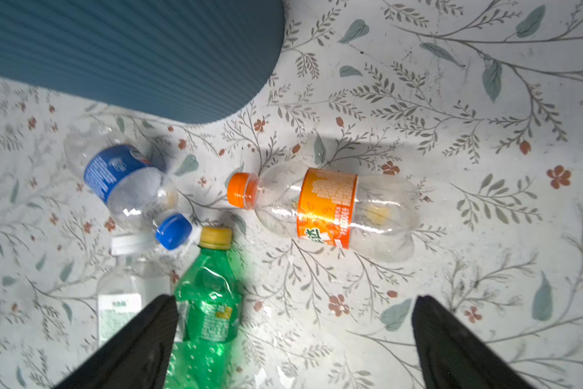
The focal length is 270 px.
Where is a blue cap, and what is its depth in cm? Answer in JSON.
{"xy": [172, 232], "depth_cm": 25.3}
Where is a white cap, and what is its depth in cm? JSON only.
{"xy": [130, 243], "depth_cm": 26.7}
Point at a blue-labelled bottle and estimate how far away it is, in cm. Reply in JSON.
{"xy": [138, 194], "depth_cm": 26.0}
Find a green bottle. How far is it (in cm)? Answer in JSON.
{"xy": [207, 296], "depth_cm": 25.2}
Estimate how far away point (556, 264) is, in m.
0.207
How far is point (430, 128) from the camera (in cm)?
24.1
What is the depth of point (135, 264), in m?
0.286
